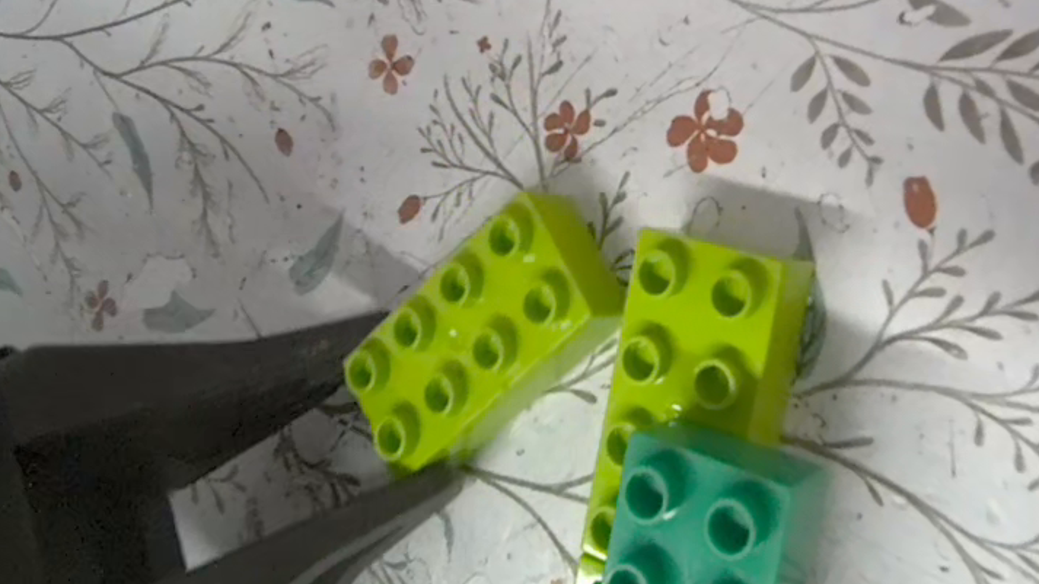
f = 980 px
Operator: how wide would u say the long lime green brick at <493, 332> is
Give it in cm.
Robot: about 3.2 centimetres
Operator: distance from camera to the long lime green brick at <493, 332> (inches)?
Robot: about 8.0 inches
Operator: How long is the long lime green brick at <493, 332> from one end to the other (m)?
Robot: about 0.066 metres
